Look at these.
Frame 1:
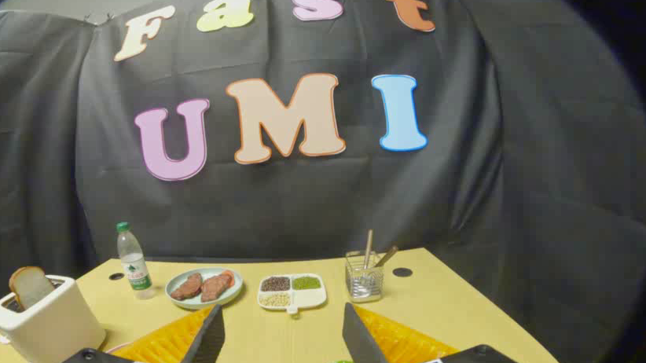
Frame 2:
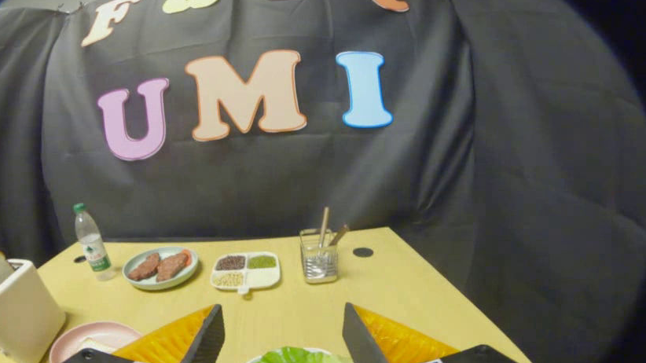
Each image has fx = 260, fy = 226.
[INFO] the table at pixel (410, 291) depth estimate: 49.4 cm
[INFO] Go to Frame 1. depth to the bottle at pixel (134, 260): 48.3 cm
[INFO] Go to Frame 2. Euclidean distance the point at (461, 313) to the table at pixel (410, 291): 13.5 cm
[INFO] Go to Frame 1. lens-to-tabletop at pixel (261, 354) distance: 34.8 cm
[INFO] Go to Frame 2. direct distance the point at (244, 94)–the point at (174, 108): 24.2 cm
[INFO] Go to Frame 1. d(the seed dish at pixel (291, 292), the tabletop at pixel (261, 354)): 22.0 cm
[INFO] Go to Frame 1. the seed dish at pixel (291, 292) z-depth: 56.1 cm
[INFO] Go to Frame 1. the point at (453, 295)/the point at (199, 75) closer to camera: the point at (453, 295)
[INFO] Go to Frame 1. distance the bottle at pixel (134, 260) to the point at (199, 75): 73.9 cm
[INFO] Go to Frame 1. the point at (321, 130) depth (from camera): 84.8 cm
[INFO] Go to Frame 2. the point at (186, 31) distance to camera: 67.7 cm
